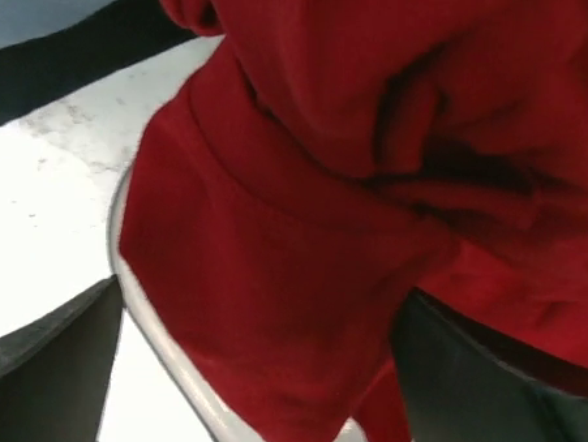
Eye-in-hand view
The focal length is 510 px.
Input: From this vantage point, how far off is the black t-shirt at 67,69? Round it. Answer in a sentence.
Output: The z-distance from the camera to the black t-shirt at 67,69 is 21 centimeters.
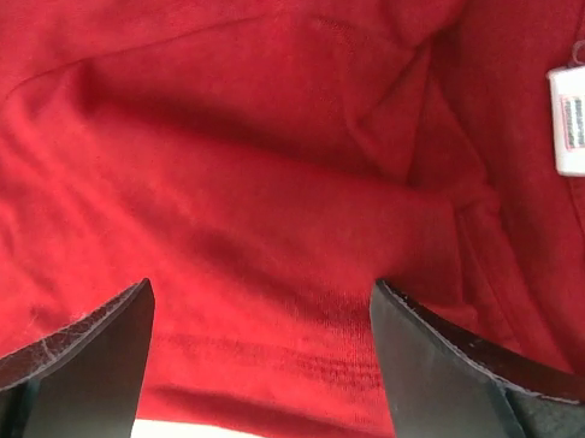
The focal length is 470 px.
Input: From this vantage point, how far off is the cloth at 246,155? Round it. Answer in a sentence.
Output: The z-distance from the camera to the cloth at 246,155 is 15 centimeters.
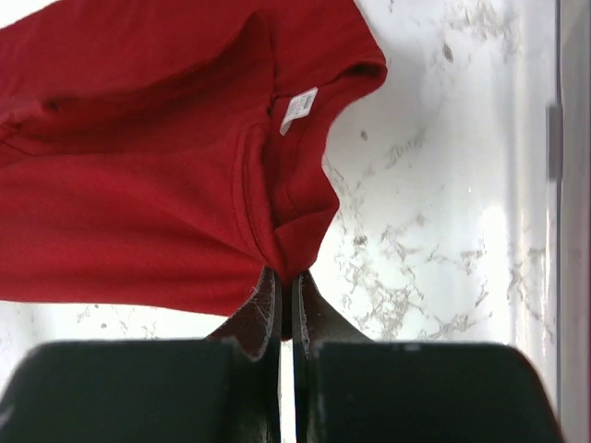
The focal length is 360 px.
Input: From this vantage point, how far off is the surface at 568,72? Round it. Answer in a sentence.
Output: The z-distance from the camera to the surface at 568,72 is 23 centimeters.
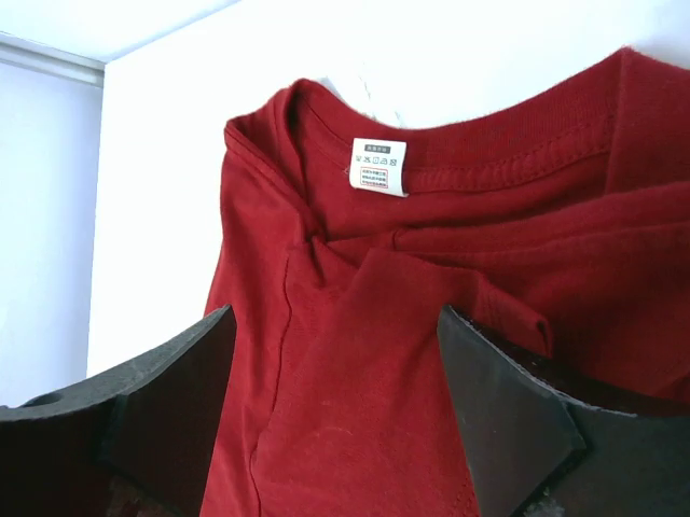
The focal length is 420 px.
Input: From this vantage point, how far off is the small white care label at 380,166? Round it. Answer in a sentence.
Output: The z-distance from the camera to the small white care label at 380,166 is 17 centimeters.
